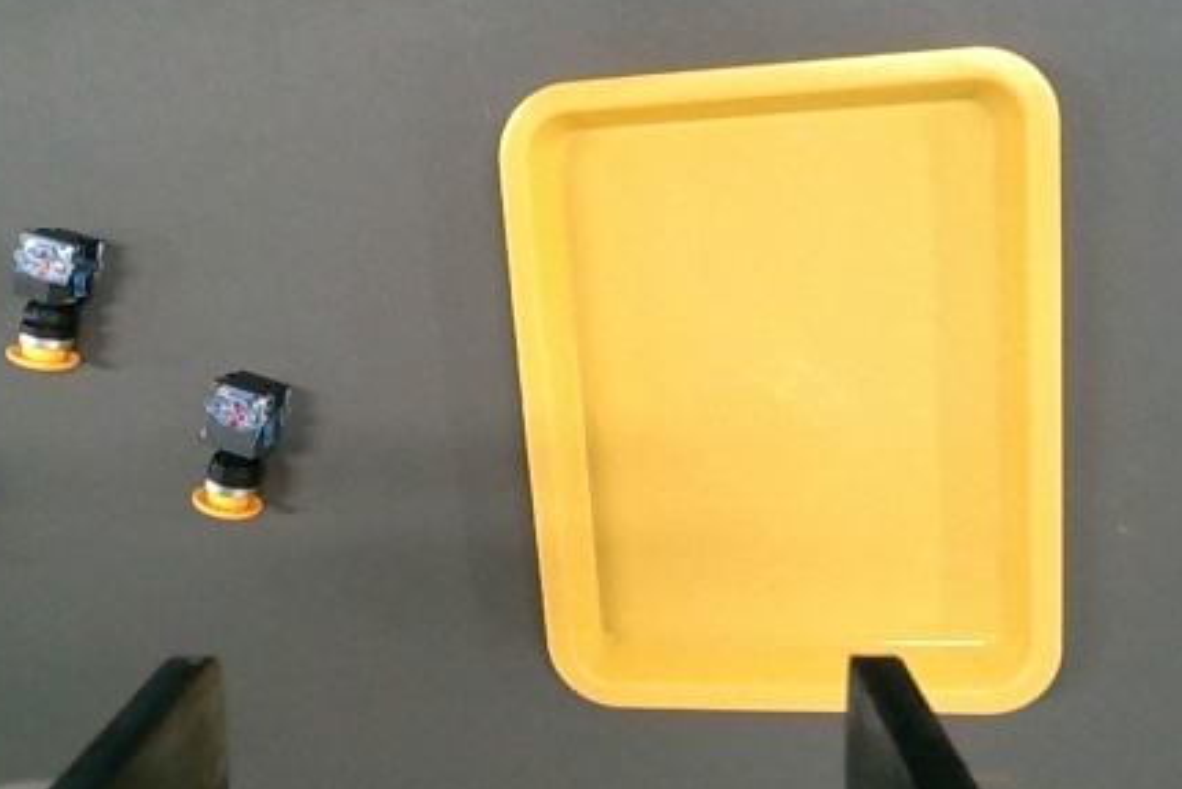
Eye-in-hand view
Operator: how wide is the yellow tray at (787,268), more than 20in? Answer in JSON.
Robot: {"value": false}
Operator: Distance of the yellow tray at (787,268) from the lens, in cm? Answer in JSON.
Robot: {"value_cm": 54.4}
